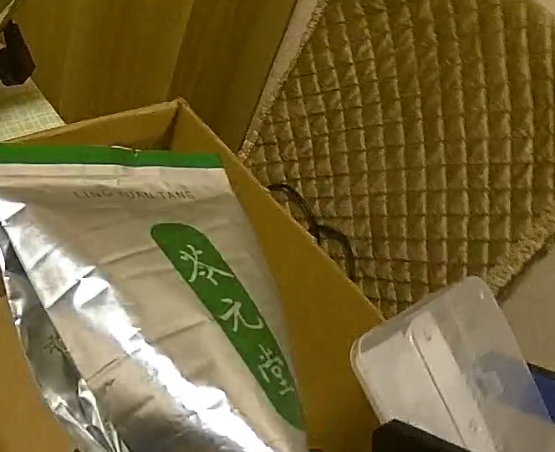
Of the spot at pixel (68, 271) and the spot at pixel (339, 141), the one with the larger depth is the spot at pixel (339, 141).
Of the two, the spot at pixel (229, 394) and the spot at pixel (292, 17), the one nearest the camera is the spot at pixel (229, 394).
Along the camera's viewing axis, the spot at pixel (376, 110) is 79.2 centimetres out.
From the viewpoint of this photo, the spot at pixel (435, 107) is 73.4 centimetres away.
The camera is separated from the spot at pixel (321, 48) by 81.9 centimetres.
